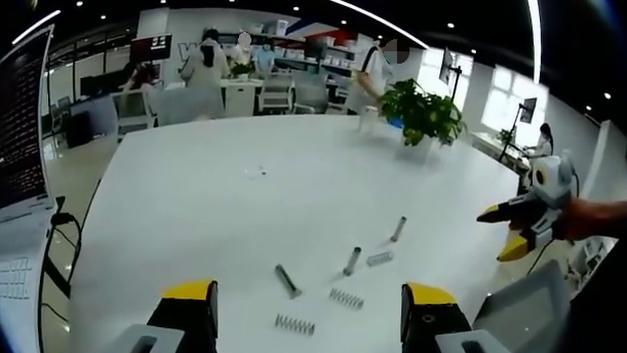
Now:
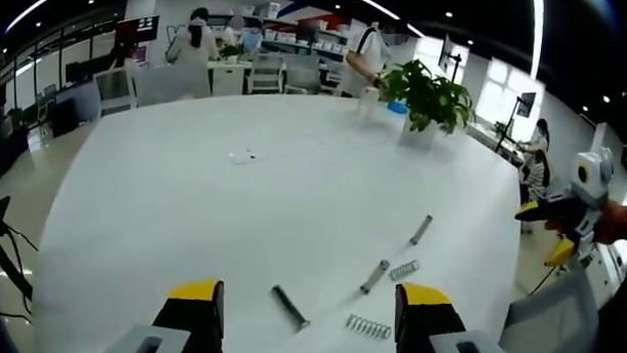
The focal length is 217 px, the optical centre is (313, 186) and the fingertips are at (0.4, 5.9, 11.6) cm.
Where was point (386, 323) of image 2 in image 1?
[361, 297]
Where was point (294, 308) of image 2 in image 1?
[291, 281]
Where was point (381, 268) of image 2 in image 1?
[355, 253]
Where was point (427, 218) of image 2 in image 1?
[402, 218]
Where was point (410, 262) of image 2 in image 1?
[386, 252]
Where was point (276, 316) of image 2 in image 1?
[277, 286]
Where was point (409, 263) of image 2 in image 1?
[385, 253]
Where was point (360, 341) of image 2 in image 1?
[340, 307]
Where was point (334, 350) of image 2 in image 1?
[319, 312]
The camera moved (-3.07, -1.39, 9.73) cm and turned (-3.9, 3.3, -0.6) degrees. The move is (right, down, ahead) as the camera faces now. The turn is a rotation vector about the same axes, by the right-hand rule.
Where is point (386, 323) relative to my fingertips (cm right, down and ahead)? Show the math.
Same point in image 1: (361, 297)
Lens distortion: too large to triangulate
Depth by eye ≈ 21.0 cm
Right of the camera ≈ 8.7 cm
Down from the camera ≈ 16.3 cm
Offset = (right, down, depth) - fingertips = (8.7, 16.3, 21.0) - (0.4, 5.9, 11.6) = (8.3, 10.4, 9.4) cm
Between the fingers? no
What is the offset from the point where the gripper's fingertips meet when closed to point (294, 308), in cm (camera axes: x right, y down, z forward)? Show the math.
Same point in image 1: (291, 281)
Lens distortion: too large to triangulate
Depth by eye ≈ 20.8 cm
Right of the camera ≈ -2.1 cm
Down from the camera ≈ 13.2 cm
Offset = (right, down, depth) - fingertips = (-2.1, 13.2, 20.8) - (0.4, 5.9, 11.6) = (-2.5, 7.3, 9.2) cm
Between the fingers? no
